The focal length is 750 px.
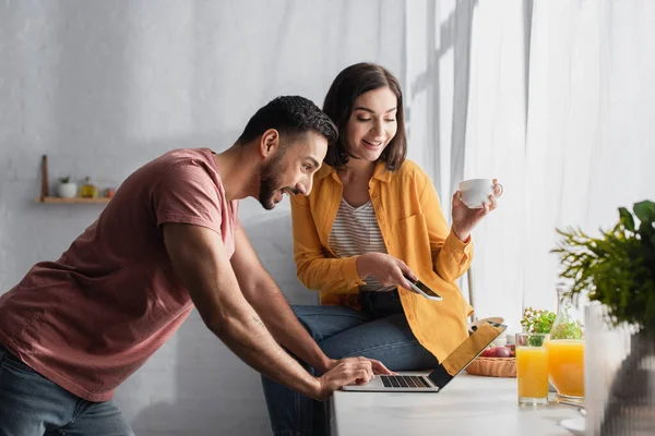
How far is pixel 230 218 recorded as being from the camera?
1.81 meters

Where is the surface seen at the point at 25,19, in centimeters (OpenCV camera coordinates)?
(-155, -102, 386)

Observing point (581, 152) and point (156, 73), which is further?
point (156, 73)

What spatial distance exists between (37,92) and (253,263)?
7.73ft

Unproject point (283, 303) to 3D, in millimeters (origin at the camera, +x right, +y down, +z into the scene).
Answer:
(-116, 226, 1981)

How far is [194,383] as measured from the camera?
12.4 ft

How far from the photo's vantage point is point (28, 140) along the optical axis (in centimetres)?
385

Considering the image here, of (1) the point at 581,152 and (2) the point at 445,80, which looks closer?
(1) the point at 581,152

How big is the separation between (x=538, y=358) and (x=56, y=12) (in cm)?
333

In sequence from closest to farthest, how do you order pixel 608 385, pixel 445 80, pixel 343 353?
pixel 608 385 → pixel 343 353 → pixel 445 80

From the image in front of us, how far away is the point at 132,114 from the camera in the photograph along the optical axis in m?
3.86

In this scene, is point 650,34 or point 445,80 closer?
point 650,34

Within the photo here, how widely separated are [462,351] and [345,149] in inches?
41.7

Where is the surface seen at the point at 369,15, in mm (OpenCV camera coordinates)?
(214, -1029, 3822)

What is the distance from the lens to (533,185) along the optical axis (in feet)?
7.56

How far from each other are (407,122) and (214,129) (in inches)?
38.6

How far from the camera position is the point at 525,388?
140 centimetres

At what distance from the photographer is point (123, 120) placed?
152 inches

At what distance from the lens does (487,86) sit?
9.27 ft

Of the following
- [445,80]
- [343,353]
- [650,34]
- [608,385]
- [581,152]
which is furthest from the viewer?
[445,80]

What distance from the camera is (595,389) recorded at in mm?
970

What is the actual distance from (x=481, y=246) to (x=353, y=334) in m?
0.86

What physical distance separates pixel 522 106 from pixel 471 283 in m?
0.72
